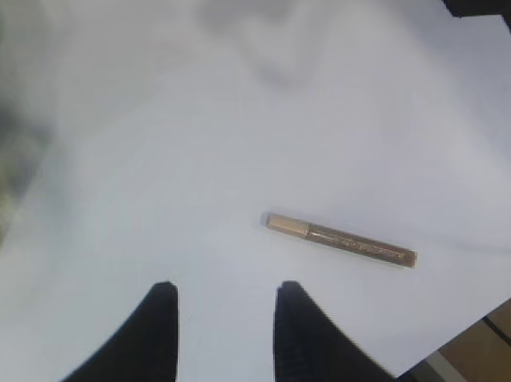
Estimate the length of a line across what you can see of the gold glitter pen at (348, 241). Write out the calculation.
Physical size ≈ 12.9 cm
Endpoints: (266, 220), (416, 260)
Size in pixels = √((416 - 266)² + (260 - 220)²) = 155 px
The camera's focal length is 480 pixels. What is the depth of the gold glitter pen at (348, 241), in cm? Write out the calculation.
Distance from the camera = focal length · physical size / size in pixels = 480 · 12.9 / 155 = 39.9 cm
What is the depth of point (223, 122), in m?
0.384
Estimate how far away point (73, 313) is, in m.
0.366
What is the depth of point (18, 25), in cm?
36.4
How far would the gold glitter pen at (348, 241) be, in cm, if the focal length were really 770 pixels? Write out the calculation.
Distance from the camera = focal length · physical size / size in pixels = 770 · 12.9 / 155 = 64.1 cm
